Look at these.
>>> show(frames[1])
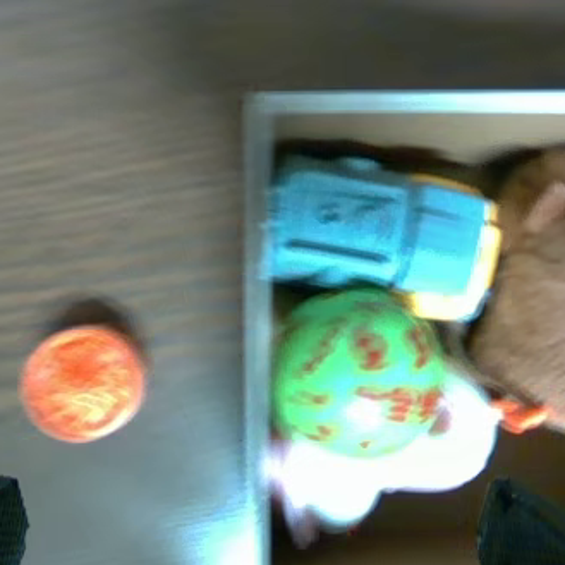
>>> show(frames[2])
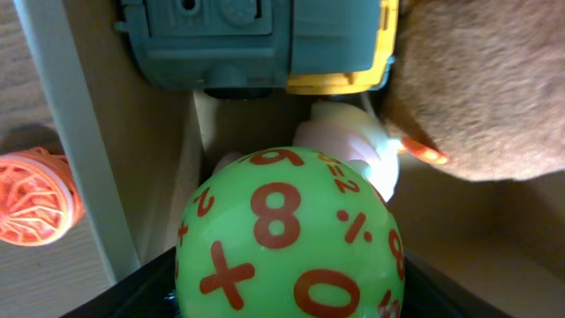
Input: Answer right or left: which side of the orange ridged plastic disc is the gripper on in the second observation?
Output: right
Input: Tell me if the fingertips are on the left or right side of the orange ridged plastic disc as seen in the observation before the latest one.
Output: right
